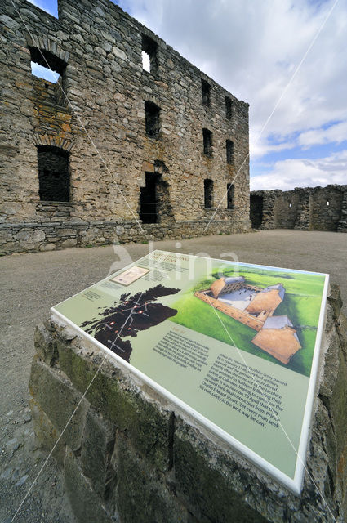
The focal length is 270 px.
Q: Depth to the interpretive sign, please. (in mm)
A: 718 mm
